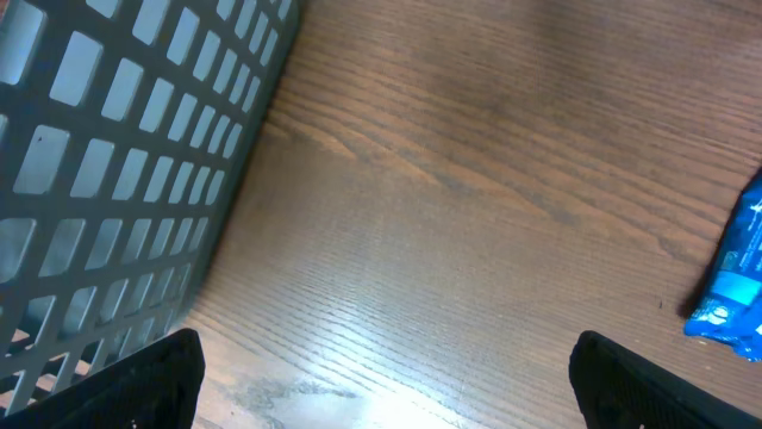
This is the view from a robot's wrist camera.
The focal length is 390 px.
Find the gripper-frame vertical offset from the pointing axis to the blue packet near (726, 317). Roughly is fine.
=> down by 0.11 meters
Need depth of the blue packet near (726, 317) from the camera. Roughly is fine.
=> around 0.27 meters
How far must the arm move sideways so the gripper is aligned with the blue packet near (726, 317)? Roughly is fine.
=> right by 0.24 meters
